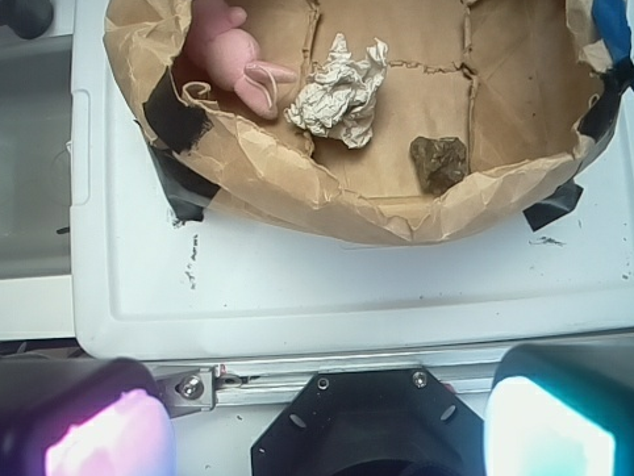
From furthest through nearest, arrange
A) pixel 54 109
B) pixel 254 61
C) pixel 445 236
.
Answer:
pixel 54 109 → pixel 254 61 → pixel 445 236

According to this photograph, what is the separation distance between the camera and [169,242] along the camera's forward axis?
285 millimetres

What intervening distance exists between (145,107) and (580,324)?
10.98 inches

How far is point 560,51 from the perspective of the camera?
27.3 cm

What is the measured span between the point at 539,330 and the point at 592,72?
6.40 inches

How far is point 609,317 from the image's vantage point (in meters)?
0.270

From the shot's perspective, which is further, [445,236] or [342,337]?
[342,337]

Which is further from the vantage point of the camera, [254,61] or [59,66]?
[59,66]

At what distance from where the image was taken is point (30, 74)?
33.8cm

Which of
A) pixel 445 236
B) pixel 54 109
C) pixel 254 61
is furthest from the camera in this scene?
pixel 54 109

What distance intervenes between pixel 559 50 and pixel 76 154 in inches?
13.01

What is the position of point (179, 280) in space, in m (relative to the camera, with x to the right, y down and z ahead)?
(-0.090, 0.028, 0.282)

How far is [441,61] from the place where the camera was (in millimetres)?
283

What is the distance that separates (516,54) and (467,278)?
152 millimetres

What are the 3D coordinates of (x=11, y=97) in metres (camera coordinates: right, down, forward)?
(-0.269, -0.123, 0.362)

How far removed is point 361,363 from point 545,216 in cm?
14.8

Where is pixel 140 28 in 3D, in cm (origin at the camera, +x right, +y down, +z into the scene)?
(-8.3, -9.8, 19.6)

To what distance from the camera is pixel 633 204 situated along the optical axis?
276 mm

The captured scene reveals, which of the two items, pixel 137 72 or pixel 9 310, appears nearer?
pixel 137 72

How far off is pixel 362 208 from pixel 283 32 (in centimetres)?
18.5

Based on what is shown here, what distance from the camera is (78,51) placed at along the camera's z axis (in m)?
0.293

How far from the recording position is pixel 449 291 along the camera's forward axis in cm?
27.5

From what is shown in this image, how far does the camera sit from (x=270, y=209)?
7.21 inches
